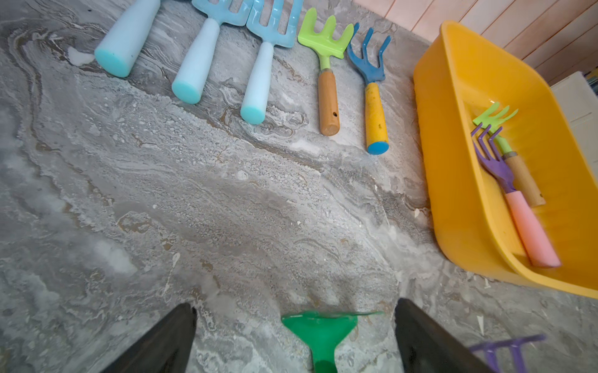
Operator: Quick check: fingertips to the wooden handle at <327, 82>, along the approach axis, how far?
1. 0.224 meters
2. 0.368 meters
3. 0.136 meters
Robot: 1.
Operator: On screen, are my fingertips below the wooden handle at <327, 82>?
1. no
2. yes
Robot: 2.
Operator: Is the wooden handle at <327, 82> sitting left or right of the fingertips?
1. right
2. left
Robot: 1.
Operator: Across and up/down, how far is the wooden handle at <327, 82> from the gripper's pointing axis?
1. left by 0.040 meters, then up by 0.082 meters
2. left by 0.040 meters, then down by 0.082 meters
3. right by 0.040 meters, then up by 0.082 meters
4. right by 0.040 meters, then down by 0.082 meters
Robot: 3.
